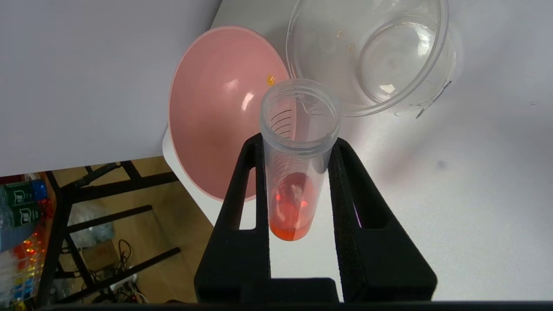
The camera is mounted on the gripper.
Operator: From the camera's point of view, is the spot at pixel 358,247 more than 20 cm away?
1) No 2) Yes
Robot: 1)
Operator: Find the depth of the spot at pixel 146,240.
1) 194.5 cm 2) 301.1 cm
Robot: 1)
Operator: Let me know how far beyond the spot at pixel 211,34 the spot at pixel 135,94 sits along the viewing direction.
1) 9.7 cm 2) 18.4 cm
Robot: 1)
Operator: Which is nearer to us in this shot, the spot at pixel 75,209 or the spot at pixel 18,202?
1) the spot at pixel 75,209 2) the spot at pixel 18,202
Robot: 2)
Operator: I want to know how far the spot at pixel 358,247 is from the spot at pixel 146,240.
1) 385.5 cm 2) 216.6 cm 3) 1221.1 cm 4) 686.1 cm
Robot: 2)
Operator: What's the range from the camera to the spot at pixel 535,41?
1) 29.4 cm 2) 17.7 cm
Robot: 2)
